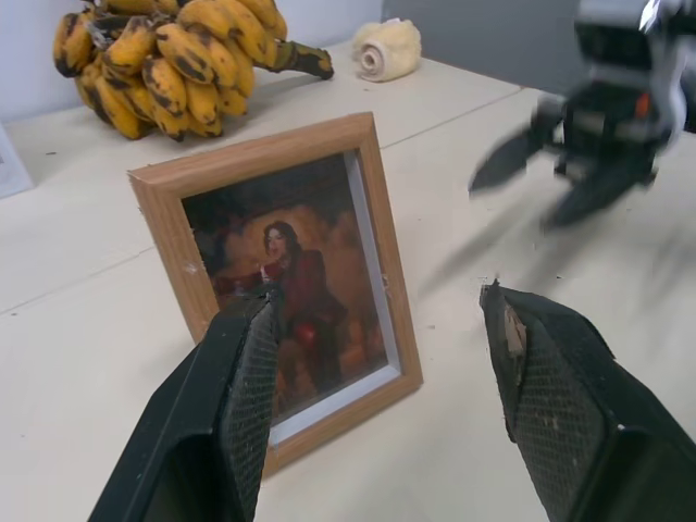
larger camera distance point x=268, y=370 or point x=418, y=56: point x=418, y=56
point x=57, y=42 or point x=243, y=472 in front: point x=243, y=472
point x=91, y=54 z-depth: 51.1 cm
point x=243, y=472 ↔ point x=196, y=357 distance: 2.0 cm
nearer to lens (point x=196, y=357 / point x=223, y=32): point x=196, y=357
